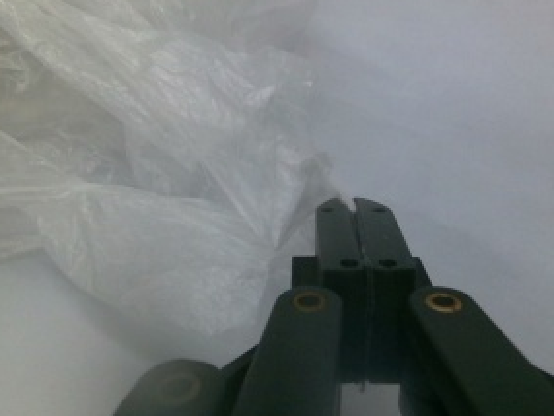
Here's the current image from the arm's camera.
the spot at (422, 201) ↔ the wisp at (329, 183) distance: 3 cm.
the spot at (238, 312) ↔ the spot at (416, 368) distance: 4 cm.
the spot at (146, 115) ↔ the spot at (341, 148) distance: 6 cm.
the spot at (455, 96) ↔ the spot at (138, 150) distance: 12 cm.
farther from viewpoint the wisp at (329, 183) vs the spot at (416, 368): The wisp at (329, 183).
